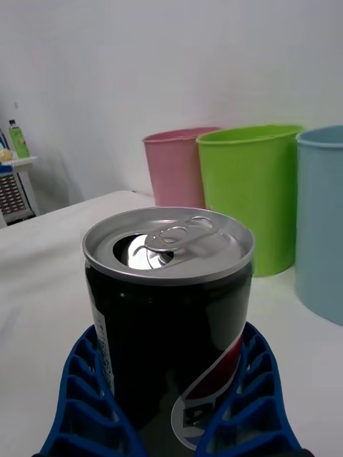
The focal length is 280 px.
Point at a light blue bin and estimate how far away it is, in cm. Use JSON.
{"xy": [319, 224], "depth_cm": 32.3}
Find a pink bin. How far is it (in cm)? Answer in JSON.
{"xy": [174, 164], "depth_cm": 52.2}
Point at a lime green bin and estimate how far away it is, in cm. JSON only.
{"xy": [257, 178], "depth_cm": 39.6}
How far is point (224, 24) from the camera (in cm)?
50.4
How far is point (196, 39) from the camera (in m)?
0.566
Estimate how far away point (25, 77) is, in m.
1.532
